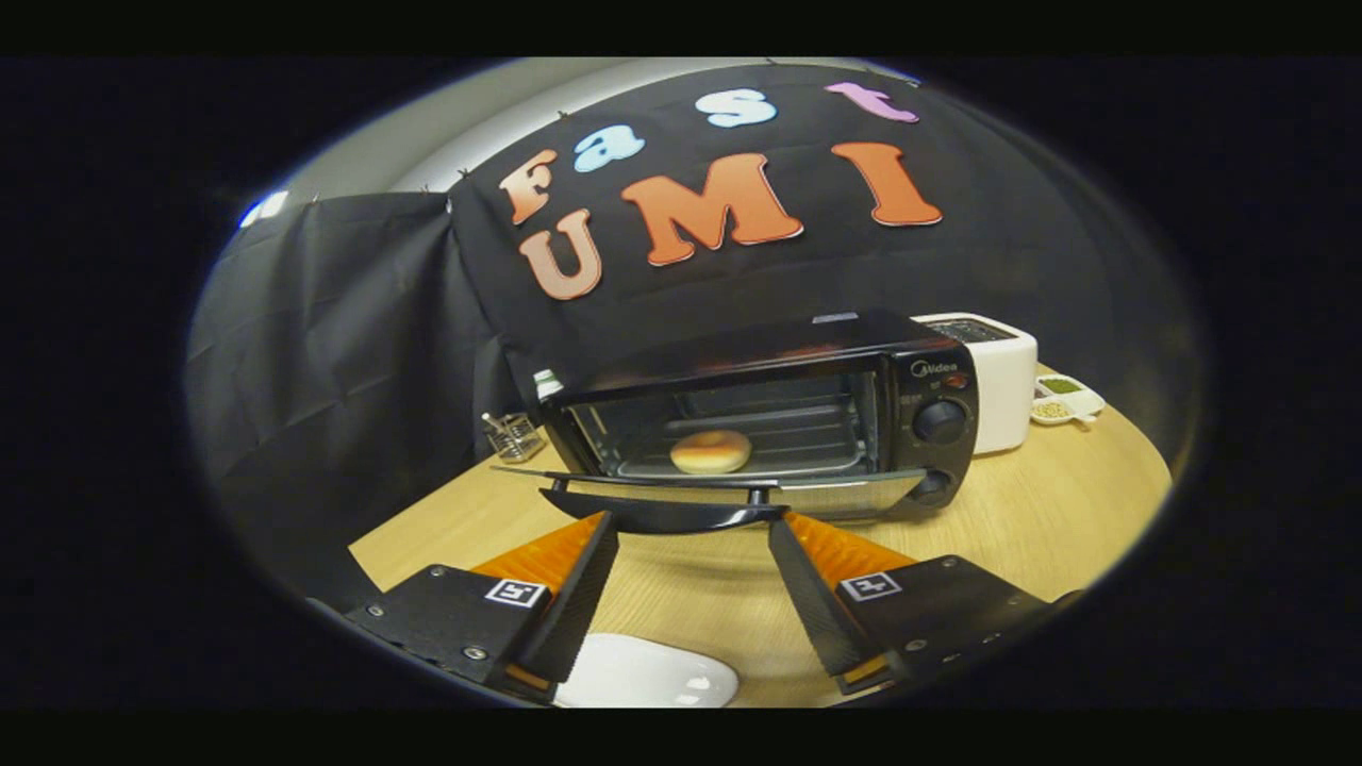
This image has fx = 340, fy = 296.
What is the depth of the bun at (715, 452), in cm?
32.3
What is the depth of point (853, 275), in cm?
67.1
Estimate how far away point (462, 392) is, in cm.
105.2
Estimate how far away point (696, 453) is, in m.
0.313
